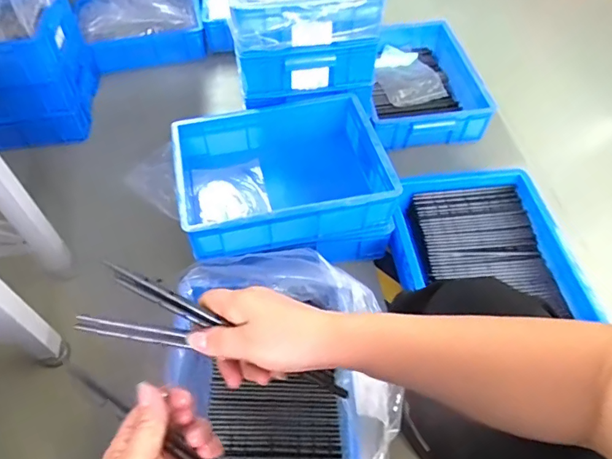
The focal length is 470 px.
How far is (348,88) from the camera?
3.587 ft

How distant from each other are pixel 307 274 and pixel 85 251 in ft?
2.095

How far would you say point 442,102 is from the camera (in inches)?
52.04

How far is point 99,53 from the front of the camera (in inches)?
53.17

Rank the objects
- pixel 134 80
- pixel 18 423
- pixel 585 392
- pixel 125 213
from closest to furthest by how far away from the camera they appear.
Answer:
pixel 585 392 → pixel 18 423 → pixel 125 213 → pixel 134 80

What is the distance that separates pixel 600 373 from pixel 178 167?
2.444 feet

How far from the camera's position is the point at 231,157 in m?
1.059

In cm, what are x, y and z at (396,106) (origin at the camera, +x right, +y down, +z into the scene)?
(24.7, -34.0, 130.9)

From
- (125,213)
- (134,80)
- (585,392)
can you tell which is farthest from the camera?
(134,80)

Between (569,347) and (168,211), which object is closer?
(569,347)

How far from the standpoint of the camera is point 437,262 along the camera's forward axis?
3.190 ft

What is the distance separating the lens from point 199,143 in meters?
1.030

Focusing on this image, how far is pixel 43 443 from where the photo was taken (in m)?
0.793

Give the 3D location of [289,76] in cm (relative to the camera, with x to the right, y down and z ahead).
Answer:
(-3.7, -33.7, 102.5)

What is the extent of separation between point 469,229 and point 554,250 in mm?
162

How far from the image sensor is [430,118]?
1.191 meters

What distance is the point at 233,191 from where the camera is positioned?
99.1 centimetres

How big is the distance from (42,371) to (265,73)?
0.758 metres

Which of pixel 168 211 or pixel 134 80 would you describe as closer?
pixel 168 211

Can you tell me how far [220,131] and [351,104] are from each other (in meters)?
0.298

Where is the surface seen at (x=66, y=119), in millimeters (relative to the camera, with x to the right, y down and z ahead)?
(-638, -293, 1201)

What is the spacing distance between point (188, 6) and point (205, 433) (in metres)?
1.504

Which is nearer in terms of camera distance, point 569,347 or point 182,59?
point 569,347
